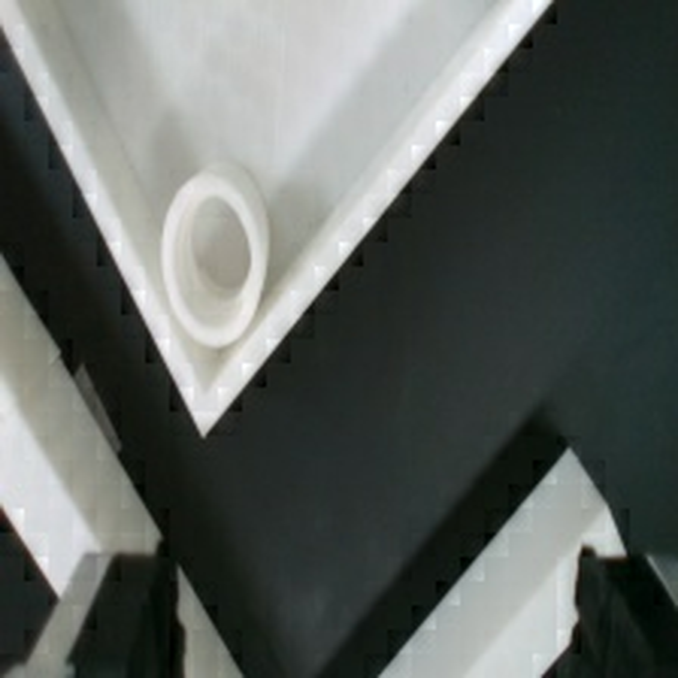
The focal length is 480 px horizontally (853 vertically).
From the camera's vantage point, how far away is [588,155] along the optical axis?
0.187 metres

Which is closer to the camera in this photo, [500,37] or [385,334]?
[500,37]

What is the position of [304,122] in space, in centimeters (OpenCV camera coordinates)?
(-1.5, -4.4, 17.9)

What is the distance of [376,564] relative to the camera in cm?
21.3

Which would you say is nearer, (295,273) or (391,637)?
(295,273)

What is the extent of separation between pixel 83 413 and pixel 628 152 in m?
0.215

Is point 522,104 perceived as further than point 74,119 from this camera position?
Yes

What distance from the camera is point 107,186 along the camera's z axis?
157mm

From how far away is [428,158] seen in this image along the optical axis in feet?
0.607

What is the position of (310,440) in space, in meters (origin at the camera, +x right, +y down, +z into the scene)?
(-0.014, 0.025, 0.202)

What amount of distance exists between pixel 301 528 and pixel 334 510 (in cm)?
1.5

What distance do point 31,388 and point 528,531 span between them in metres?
0.189

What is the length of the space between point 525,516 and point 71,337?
0.620 feet

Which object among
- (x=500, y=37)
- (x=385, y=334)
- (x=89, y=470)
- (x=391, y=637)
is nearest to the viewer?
(x=500, y=37)

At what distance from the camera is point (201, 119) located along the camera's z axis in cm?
17.7

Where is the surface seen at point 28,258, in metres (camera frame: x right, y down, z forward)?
(-0.121, -0.016, 0.184)

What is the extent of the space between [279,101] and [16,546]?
15.5 cm

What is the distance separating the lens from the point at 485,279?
0.636ft

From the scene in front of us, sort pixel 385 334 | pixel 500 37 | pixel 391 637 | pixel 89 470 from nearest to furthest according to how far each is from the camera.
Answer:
pixel 500 37 → pixel 89 470 → pixel 385 334 → pixel 391 637

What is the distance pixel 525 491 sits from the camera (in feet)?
0.690

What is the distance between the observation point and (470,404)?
20.2cm

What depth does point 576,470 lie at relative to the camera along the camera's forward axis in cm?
19.8

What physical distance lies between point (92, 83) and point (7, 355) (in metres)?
0.061
